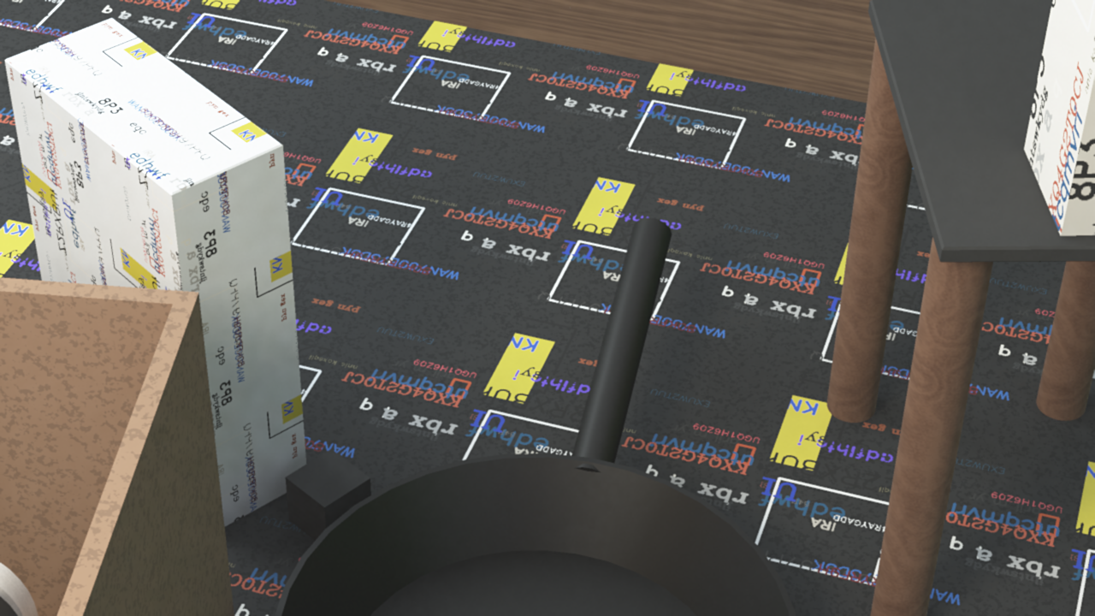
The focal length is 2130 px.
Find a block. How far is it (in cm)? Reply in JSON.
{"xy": [324, 492], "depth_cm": 105.6}
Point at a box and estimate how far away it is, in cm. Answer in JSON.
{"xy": [171, 222], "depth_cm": 95.2}
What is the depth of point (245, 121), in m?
0.985
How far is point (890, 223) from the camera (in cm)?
106.4
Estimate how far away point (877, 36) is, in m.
1.002
